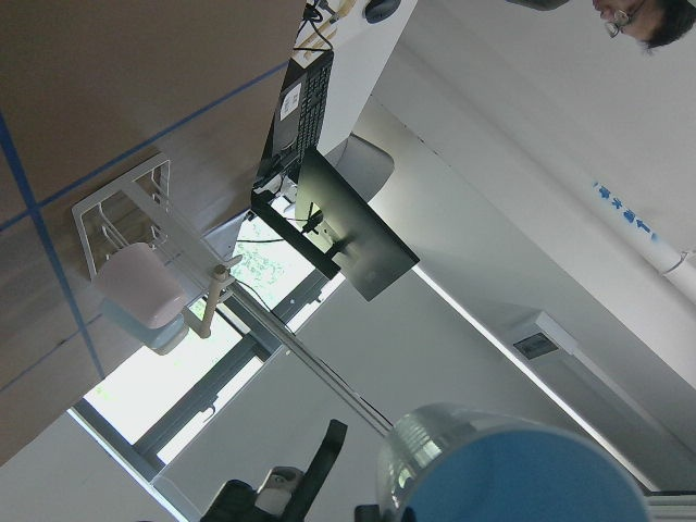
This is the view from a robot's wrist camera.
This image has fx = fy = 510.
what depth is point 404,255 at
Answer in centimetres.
Maybe 99.2 cm.
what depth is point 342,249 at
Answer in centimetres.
Maybe 123.4 cm.
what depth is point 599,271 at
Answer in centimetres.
Maybe 230.7 cm.
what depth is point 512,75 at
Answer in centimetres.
Maybe 258.6 cm.
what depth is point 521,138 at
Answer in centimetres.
Maybe 239.2 cm.
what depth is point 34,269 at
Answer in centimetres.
Maybe 60.5 cm.
